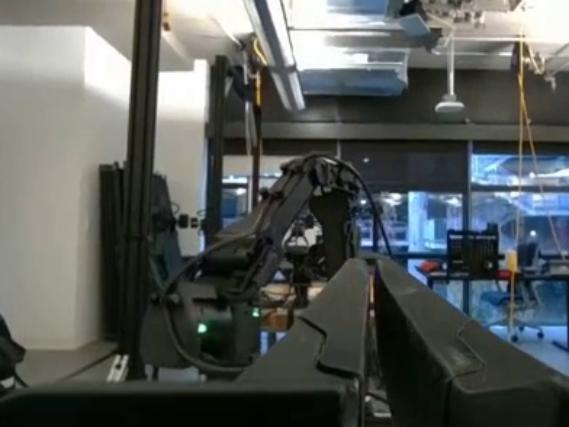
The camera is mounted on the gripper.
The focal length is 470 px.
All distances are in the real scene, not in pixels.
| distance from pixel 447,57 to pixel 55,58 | 3.5 m. |
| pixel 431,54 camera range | 4.3 m. |
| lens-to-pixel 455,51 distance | 4.2 m. |
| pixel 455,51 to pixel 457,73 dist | 0.4 m. |
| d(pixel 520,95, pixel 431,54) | 1.0 m. |
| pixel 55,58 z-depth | 4.1 m. |
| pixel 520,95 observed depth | 4.4 m. |
